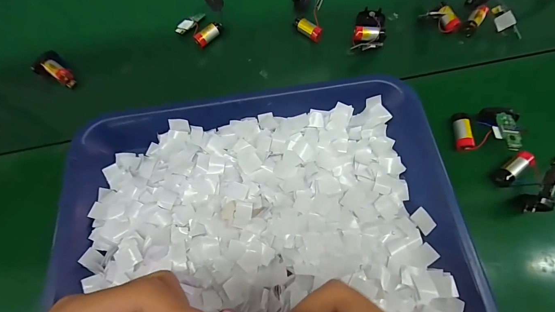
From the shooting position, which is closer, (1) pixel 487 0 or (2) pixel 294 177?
(2) pixel 294 177

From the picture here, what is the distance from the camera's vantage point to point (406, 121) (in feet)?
0.934

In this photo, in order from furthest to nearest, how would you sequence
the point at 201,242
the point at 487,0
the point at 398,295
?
1. the point at 487,0
2. the point at 201,242
3. the point at 398,295

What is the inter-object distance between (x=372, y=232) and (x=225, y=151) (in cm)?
15.7

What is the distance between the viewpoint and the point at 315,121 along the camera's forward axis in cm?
29.9

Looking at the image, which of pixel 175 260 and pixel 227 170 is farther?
pixel 227 170

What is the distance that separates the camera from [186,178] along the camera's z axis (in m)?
0.280

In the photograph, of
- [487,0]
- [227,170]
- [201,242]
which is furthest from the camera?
[487,0]

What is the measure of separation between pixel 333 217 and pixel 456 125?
15.7 centimetres

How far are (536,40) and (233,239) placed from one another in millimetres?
470

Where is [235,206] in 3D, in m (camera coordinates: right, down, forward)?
(-0.037, 0.045, 0.265)

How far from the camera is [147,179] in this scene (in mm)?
285

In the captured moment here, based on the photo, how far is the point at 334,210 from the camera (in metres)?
0.261

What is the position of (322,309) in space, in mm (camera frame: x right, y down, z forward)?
(25, 86, 166)

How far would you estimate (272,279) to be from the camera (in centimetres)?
24.0

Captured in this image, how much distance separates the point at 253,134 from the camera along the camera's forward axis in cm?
29.7

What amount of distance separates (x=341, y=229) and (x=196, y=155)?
153mm

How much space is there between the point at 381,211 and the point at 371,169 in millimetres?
39

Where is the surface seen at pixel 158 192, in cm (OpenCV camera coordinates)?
(-11.2, 3.4, 27.5)

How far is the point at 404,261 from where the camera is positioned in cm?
24.4

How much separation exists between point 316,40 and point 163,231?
268 mm

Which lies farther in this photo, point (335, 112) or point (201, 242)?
point (335, 112)

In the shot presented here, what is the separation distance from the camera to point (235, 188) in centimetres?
27.7
